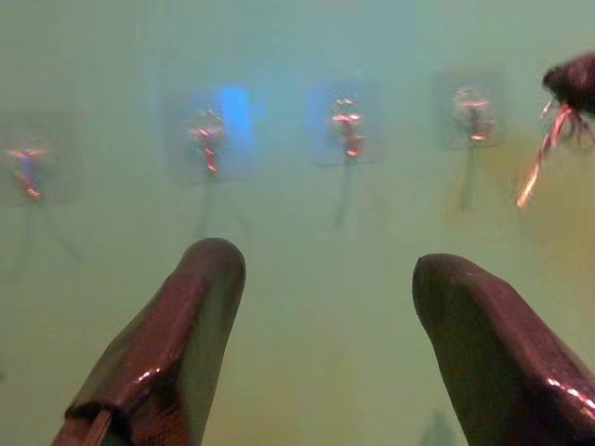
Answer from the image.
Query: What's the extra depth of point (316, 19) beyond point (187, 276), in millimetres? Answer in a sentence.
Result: Point (316, 19) sits 179mm further back.
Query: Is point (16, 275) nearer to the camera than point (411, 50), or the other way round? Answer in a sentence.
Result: Point (16, 275) is closer to the camera.
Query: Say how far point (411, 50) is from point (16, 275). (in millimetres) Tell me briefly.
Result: 299mm or so.
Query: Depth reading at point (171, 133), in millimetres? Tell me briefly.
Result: 239mm or so.
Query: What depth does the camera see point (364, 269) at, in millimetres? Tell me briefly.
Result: 272mm.
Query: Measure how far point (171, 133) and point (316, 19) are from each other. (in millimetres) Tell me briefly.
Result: Somewhere around 123mm.
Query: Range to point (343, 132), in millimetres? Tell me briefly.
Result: Close to 262mm.
